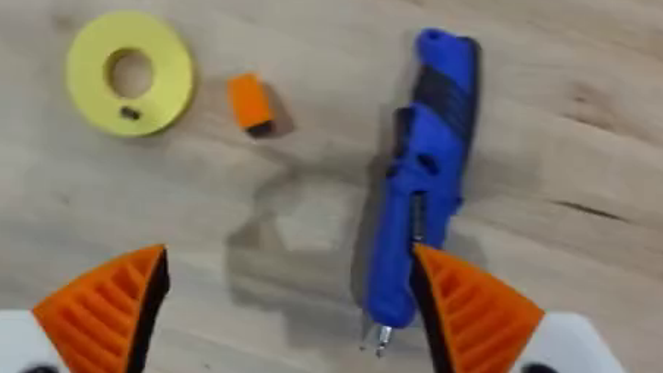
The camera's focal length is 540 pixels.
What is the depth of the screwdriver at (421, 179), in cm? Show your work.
True size ≈ 20.3 cm
Endpoints: (380, 327), (462, 37)
Size in the image = √((462 − 380)² + (327 − 37)²) = 301 px
Distance = focal length × true size ÷ size in the image = 540 × 20.3 ÷ 301 = 36.4 cm
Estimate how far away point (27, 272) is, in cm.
41.2
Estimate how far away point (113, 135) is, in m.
0.400
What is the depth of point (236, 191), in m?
0.402
